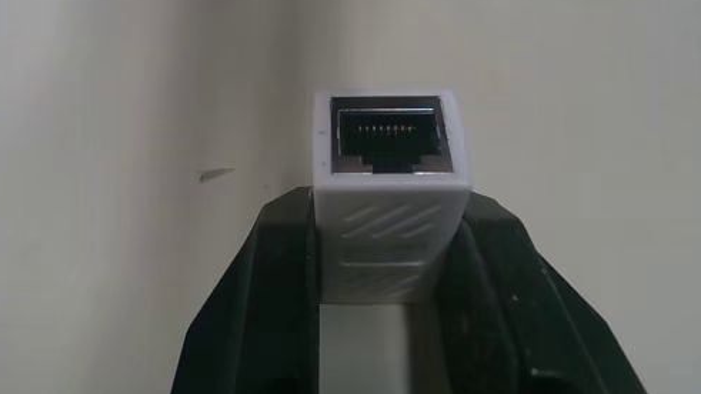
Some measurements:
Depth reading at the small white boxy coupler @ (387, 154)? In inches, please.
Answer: 3.0 inches.
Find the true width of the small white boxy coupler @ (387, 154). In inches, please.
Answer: 0.8 inches.
